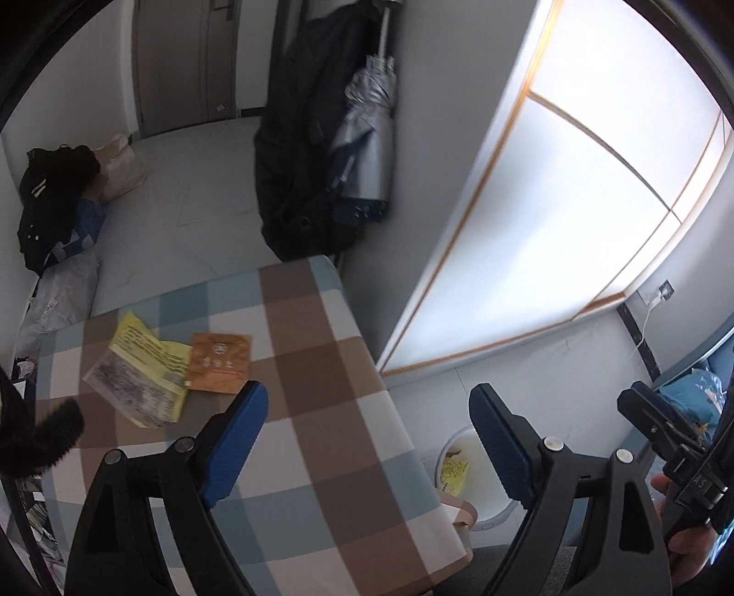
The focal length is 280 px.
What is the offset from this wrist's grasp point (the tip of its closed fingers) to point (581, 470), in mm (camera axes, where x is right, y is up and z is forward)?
(60, -9, -79)

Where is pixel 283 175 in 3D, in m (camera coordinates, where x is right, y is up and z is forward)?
(-0.115, 0.191, 0.347)

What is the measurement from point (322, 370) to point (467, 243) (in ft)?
0.680

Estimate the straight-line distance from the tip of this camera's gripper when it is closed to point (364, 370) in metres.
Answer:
0.143

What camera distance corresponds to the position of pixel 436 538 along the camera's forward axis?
18.9 centimetres

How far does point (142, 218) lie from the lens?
2.967ft

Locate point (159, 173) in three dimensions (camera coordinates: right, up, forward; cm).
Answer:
(-115.1, 77.5, 111.4)

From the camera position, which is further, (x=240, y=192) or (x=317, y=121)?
(x=240, y=192)

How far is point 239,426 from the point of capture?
0.265 ft

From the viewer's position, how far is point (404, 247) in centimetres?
34.4

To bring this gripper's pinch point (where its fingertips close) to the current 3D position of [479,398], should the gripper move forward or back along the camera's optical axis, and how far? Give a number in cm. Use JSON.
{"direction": "back", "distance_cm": 3.4}

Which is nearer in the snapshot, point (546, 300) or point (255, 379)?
point (255, 379)

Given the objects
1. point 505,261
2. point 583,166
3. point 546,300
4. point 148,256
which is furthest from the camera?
point 148,256

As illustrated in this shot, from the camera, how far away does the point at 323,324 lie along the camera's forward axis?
0.963 feet

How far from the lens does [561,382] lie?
81.4 centimetres

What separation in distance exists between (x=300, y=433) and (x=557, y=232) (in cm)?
41.7

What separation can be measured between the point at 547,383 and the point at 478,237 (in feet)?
2.539

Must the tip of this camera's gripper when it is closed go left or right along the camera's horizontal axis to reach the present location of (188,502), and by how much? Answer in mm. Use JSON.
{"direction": "left", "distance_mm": 41}

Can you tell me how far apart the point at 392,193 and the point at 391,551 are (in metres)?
0.397

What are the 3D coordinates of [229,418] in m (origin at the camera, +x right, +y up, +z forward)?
(-0.045, -0.034, 0.080)

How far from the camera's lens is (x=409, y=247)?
1.094 ft

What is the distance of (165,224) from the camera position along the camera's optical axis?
908 millimetres

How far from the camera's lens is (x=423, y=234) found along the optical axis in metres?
0.301

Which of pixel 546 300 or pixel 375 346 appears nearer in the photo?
pixel 375 346

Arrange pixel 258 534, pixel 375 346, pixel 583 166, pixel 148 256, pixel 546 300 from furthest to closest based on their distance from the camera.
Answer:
pixel 148 256 → pixel 546 300 → pixel 375 346 → pixel 583 166 → pixel 258 534

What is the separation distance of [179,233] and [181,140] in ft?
3.738

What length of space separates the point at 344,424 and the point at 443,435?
51.5 cm
